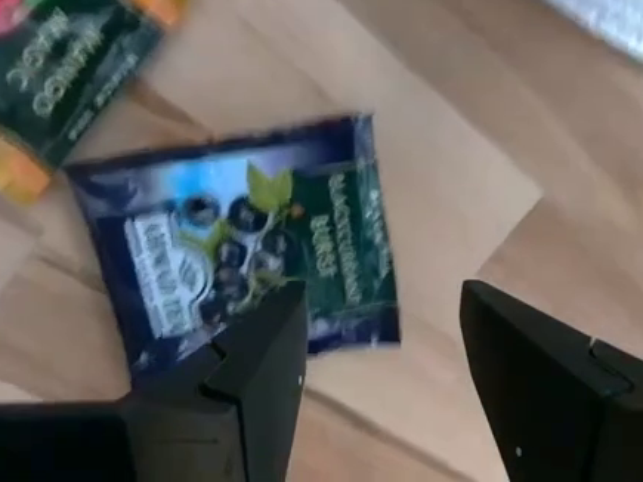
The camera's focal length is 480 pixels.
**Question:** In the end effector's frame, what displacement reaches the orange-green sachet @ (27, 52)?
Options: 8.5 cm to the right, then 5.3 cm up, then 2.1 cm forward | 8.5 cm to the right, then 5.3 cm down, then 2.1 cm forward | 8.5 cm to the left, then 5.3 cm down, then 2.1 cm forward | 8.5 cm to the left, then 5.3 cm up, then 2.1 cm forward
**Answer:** 8.5 cm to the left, then 5.3 cm up, then 2.1 cm forward

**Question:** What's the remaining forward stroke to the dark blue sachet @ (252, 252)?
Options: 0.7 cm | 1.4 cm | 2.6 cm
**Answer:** 2.6 cm

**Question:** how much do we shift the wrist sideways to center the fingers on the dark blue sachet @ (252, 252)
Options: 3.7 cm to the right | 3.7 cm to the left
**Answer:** 3.7 cm to the left

